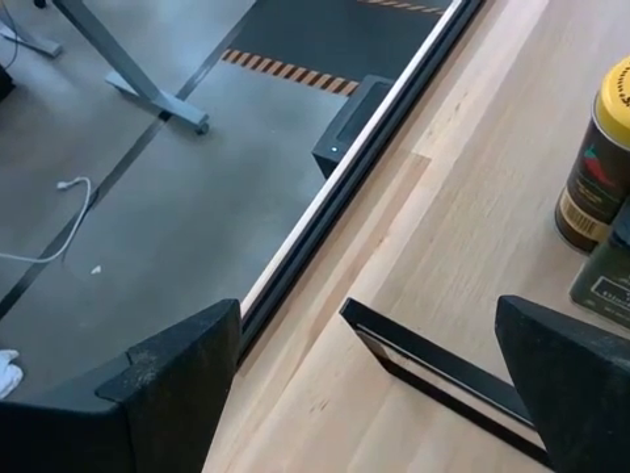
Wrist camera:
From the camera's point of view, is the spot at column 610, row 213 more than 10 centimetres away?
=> Yep
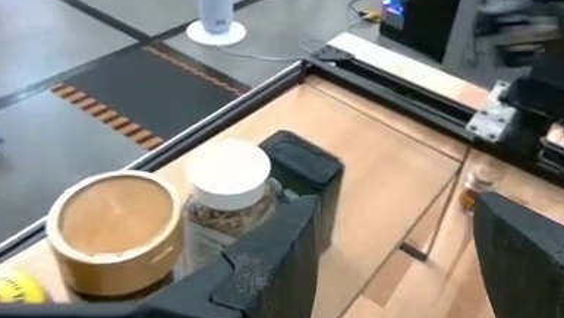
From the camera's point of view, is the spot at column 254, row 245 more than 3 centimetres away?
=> Yep
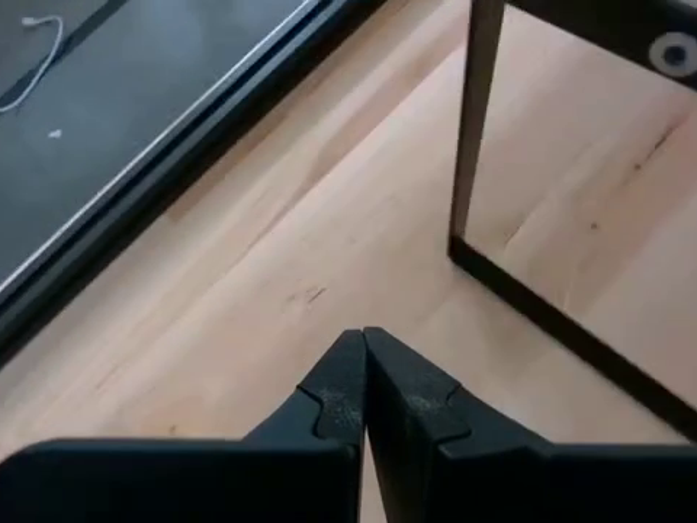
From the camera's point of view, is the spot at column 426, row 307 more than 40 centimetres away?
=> Nope
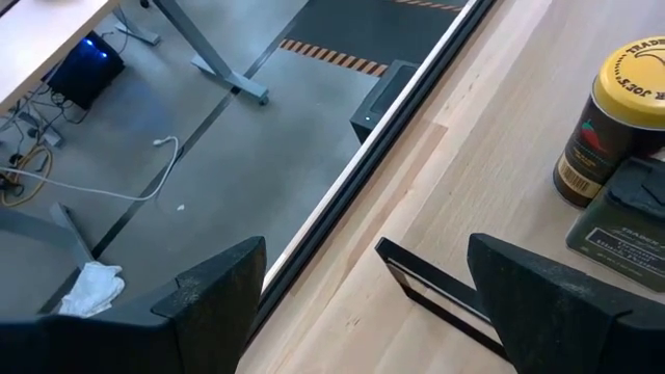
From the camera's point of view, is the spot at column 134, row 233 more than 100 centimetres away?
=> Yep
